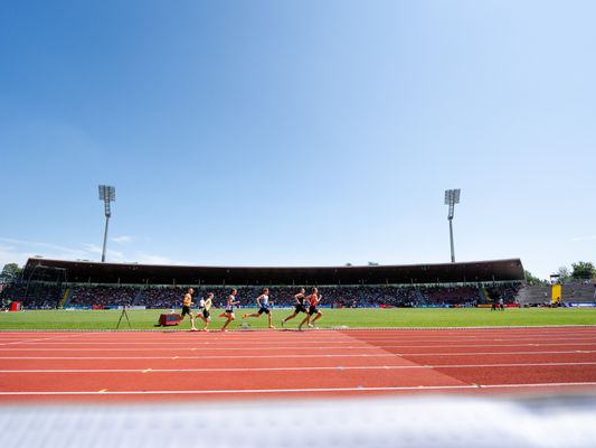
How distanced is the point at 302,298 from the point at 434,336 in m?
5.15

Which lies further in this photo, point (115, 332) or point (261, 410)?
point (115, 332)

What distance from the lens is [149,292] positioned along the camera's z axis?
58.6m

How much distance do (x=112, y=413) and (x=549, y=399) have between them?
384 centimetres

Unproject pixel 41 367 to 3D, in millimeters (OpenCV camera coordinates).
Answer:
(-5125, 2882, 6823)

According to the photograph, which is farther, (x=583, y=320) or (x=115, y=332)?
(x=583, y=320)

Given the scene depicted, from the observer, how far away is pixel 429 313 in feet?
107

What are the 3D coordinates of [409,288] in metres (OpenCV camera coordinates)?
(19.98, 11.57, 62.24)

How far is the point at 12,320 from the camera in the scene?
20.7 metres

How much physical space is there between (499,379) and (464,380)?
62cm

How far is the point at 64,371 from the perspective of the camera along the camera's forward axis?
21.4ft

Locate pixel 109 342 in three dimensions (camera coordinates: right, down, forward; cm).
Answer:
(-600, 375, 1086)

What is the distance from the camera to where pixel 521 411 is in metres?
2.96

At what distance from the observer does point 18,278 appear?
4797 cm

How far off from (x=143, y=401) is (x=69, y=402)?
953 mm

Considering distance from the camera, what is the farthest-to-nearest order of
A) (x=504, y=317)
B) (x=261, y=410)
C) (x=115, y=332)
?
(x=504, y=317)
(x=115, y=332)
(x=261, y=410)

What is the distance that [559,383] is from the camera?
18.2ft

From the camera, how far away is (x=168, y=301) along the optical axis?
55830 mm

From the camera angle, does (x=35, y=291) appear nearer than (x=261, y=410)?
No

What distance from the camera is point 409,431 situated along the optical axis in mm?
2462

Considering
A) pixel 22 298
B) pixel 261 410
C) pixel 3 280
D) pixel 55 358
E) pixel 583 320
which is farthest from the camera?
pixel 22 298

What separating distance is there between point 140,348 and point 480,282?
63.1m

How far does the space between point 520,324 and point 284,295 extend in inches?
1803
